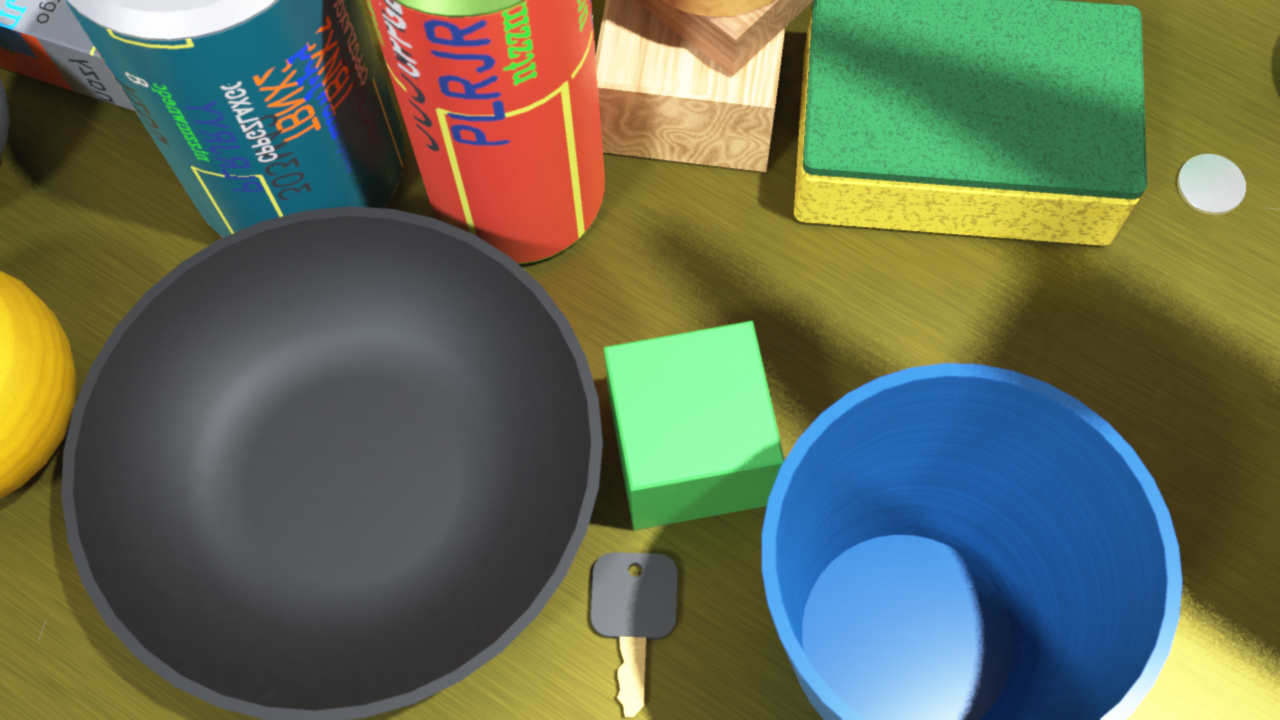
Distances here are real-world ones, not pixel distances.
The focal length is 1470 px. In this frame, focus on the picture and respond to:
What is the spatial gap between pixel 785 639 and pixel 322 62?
18.2 centimetres

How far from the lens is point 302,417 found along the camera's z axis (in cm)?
41.9

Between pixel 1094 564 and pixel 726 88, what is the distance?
0.541ft

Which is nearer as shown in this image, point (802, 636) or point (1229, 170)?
point (802, 636)

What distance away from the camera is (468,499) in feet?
1.342

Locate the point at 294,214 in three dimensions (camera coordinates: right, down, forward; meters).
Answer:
(-0.097, -0.041, 0.411)

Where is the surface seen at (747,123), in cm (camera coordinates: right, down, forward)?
(3.1, -6.8, 42.4)

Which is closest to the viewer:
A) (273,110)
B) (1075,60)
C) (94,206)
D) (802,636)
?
(273,110)

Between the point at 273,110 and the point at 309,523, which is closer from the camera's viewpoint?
the point at 273,110

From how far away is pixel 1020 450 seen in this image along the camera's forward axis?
347 mm

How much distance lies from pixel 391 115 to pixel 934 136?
0.510 ft

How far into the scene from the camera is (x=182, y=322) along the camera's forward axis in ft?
1.345

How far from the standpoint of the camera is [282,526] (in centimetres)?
40.7

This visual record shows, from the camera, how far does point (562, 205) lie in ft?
1.351

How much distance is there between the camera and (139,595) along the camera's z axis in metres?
0.382

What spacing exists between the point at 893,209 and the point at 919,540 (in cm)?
9.7

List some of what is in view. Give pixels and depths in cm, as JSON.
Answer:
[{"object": "sponge", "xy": [973, 117], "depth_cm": 41.5}, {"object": "coin", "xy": [1211, 184], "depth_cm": 44.4}]

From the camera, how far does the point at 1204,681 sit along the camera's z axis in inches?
15.43
